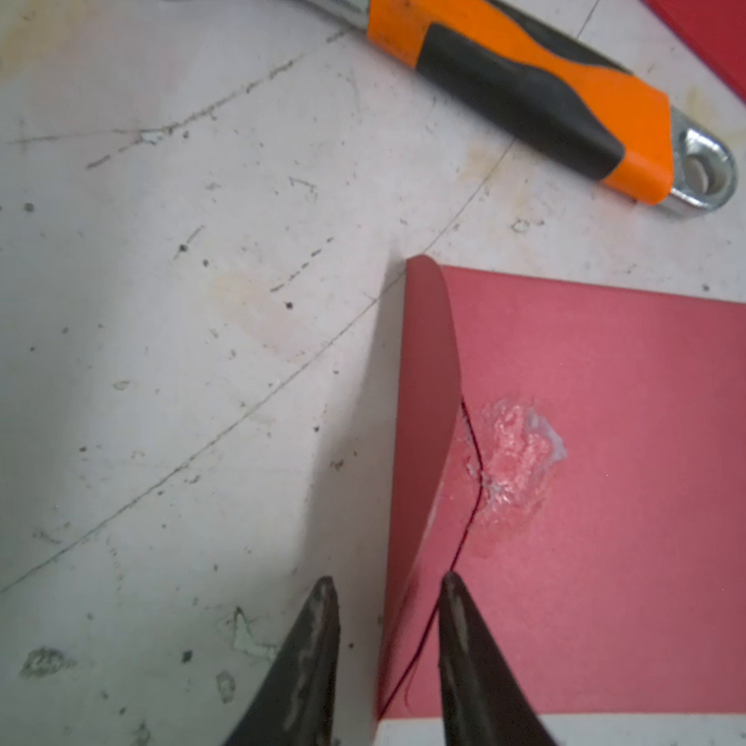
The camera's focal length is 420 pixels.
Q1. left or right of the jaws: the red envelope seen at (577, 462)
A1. Right

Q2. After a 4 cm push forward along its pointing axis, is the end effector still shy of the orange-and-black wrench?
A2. Yes

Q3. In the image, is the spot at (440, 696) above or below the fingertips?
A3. Below

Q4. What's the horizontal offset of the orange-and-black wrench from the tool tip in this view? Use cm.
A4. Right: 3.7 cm

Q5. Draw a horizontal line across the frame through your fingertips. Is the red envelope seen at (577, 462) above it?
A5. Yes

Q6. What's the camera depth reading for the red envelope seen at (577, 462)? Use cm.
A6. 11.7 cm

